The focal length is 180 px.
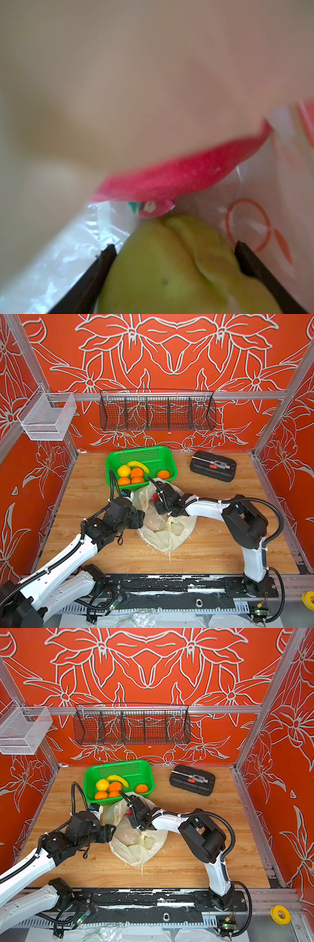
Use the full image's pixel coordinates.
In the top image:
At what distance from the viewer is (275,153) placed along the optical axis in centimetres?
12.0

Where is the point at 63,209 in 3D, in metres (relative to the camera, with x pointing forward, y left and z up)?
(0.128, 0.062, -0.033)

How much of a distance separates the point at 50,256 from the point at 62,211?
0.089 feet

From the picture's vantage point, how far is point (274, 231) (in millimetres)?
112

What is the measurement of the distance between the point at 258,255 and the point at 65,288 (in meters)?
0.13

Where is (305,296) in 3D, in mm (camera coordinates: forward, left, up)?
(105, -96, -84)

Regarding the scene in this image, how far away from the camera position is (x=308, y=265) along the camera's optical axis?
10.7 centimetres

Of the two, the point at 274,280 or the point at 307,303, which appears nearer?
the point at 274,280

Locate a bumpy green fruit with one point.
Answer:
[167,277]

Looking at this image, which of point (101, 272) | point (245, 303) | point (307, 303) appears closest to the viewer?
point (245, 303)

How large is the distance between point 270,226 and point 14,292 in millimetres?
169

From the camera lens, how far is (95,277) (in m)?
0.07

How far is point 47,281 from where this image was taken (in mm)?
123

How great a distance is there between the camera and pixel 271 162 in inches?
4.69

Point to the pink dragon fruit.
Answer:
(170, 176)

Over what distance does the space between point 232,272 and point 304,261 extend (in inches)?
3.28

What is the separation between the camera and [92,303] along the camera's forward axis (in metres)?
0.07

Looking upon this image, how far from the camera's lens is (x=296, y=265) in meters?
0.11

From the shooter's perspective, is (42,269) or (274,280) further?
(42,269)
